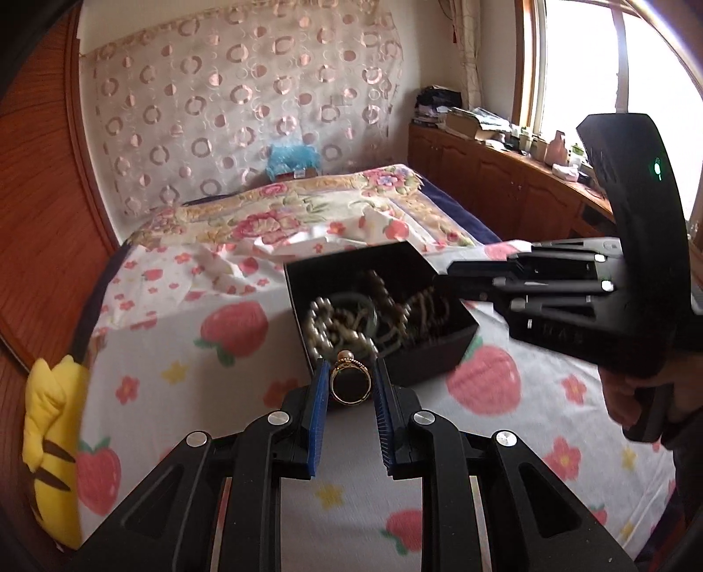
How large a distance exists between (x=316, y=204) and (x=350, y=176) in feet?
1.06

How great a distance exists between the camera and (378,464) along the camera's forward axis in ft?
0.55

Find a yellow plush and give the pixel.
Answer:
(48, 440)

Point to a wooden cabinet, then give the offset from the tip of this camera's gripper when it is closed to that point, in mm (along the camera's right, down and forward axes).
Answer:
(505, 184), offset (881, -689, 1126)

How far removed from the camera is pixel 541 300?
0.10 m

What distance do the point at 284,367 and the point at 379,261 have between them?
13.7cm

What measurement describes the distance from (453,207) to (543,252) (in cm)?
107.2

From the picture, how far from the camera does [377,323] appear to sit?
0.755 ft

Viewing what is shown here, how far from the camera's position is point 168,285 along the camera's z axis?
0.69 meters

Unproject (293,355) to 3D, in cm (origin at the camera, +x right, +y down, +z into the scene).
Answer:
(-5.2, 5.0, 23.8)

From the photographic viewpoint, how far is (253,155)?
5.427ft

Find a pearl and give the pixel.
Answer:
(349, 387)

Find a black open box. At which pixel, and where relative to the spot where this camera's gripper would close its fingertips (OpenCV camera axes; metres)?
(457,348), offset (0.082, 0.002, 0.064)

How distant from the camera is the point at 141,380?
0.20m

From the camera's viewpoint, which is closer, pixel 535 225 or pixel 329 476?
pixel 329 476

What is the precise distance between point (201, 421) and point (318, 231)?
0.78 m

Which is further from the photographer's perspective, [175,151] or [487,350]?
[175,151]

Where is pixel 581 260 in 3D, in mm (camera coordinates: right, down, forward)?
(139, -24, 117)

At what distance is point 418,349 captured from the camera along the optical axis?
173mm

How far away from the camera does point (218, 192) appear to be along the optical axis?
1.72 metres

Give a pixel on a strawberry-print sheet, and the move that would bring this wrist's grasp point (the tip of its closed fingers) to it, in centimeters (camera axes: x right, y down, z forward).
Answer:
[246,325], offset (-10.7, -0.8, 13.3)

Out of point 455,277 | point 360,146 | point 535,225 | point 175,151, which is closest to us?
point 455,277
